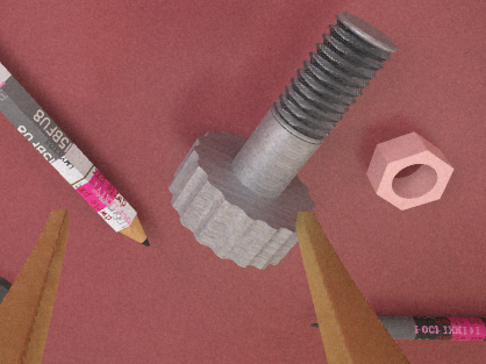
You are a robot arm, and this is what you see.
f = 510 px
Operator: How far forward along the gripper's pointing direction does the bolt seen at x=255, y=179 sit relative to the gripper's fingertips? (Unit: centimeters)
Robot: 0.9 cm
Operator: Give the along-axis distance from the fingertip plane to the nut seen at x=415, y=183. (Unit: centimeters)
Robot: 2.9 cm
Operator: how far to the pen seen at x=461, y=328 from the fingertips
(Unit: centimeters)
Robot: 13.3 cm
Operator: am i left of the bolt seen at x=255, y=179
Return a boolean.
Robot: True
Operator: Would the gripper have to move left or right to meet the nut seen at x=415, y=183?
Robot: Right
